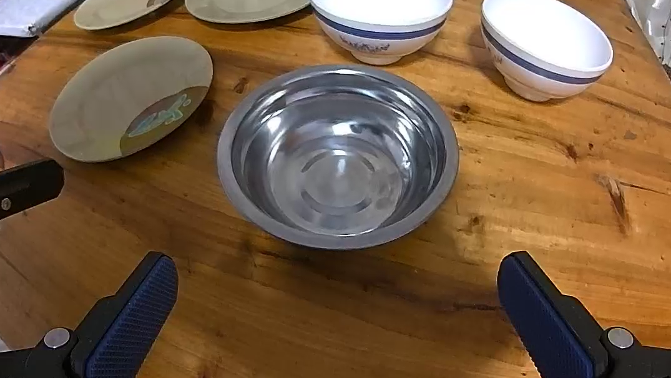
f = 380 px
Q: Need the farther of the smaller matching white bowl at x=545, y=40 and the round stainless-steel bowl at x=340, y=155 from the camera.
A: The smaller matching white bowl.
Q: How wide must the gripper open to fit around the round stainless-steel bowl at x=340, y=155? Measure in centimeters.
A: 12.7 cm.
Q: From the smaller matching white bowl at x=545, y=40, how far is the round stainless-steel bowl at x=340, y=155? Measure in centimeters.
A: 21.1 cm.
